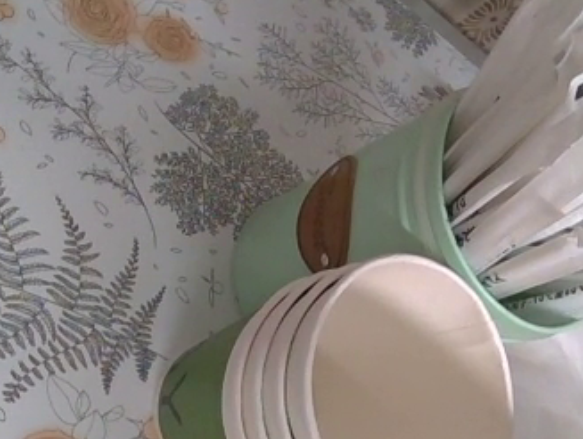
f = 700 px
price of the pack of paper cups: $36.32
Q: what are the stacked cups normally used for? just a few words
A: holding drinks
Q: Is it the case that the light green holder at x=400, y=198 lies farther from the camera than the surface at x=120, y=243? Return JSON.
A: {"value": false}
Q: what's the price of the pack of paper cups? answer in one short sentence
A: the pack of paper cups costs $36.32.
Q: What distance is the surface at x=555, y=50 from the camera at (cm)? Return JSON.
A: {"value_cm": 21.1}
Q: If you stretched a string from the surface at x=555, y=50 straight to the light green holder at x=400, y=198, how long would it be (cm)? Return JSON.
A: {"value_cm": 7.8}
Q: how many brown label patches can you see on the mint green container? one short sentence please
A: there's one brown label patch on it.
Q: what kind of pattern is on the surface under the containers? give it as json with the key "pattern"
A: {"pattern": "floral and leafy"}
